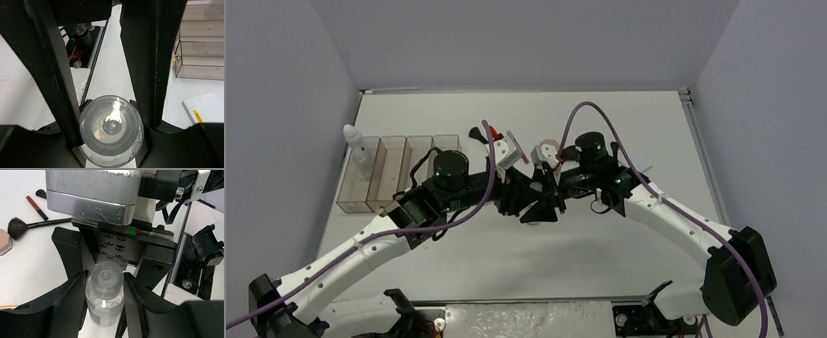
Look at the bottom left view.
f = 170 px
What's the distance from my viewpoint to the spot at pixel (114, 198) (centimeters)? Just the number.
6.8
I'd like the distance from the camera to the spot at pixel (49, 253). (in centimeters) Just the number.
44.1
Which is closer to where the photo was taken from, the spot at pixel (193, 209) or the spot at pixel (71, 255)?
spot at pixel (71, 255)
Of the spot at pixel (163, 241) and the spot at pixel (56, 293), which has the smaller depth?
spot at pixel (56, 293)
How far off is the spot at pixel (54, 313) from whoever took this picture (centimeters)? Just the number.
6.9
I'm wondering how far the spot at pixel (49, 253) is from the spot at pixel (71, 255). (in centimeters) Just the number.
33.9
